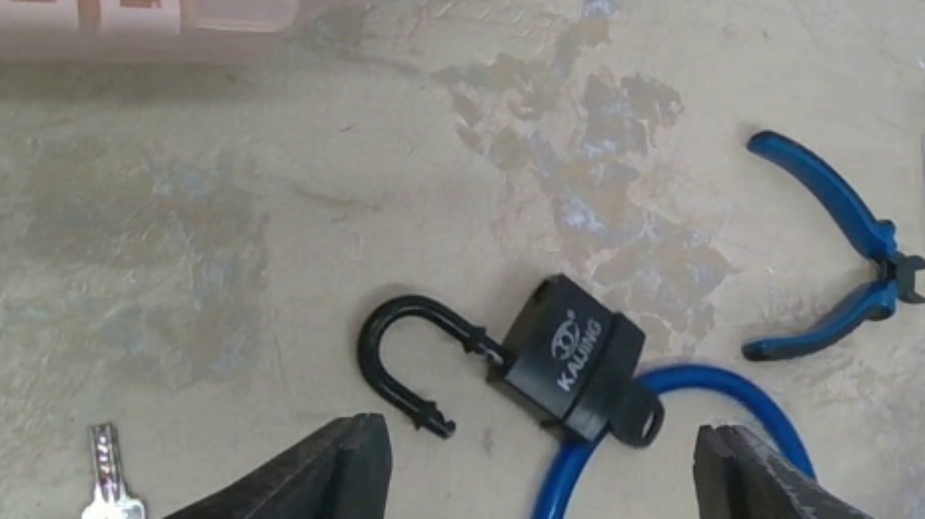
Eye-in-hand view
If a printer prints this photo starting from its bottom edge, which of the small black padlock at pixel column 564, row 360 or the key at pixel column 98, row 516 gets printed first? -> the key
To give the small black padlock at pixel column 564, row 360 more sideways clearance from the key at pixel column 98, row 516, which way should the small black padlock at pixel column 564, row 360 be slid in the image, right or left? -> right
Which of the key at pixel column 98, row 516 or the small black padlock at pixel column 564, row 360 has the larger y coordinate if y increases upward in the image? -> the small black padlock
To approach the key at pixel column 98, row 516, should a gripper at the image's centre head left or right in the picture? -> left
